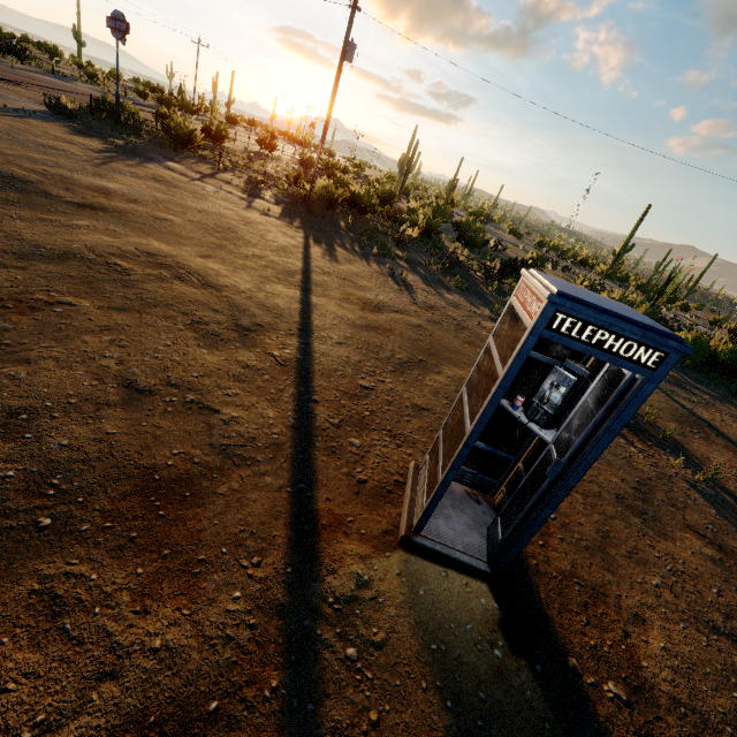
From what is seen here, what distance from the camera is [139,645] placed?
234cm

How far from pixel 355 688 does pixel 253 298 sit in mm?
6397

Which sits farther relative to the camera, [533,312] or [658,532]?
[658,532]

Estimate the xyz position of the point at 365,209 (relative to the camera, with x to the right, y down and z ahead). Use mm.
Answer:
(-168, -9292, 21469)

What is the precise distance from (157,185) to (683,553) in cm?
1574

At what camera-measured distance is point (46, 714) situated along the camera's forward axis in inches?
78.2

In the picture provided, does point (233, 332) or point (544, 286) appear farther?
point (233, 332)

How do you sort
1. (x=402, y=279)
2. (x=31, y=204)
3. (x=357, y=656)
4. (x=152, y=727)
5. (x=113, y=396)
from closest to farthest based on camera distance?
(x=152, y=727) < (x=357, y=656) < (x=113, y=396) < (x=31, y=204) < (x=402, y=279)

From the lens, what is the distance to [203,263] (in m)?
7.97

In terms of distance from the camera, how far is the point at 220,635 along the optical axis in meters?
2.54

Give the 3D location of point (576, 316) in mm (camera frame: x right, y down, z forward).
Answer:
(1429, -360, 2533)

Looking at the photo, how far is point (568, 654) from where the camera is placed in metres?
3.25

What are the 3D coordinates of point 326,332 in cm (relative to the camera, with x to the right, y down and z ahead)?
(-82, -71, 719)

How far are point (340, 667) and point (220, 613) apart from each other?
94 centimetres

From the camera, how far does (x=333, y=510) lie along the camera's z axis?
3738 mm

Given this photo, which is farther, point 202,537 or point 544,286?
point 202,537

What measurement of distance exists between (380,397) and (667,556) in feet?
14.4

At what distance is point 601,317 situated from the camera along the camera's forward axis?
2484mm

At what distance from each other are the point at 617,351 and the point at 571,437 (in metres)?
0.86

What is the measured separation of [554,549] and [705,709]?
5.20ft

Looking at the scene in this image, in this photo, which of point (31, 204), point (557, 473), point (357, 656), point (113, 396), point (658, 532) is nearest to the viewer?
point (357, 656)

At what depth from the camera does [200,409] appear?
4.35m

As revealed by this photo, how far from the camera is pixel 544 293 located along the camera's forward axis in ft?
8.51
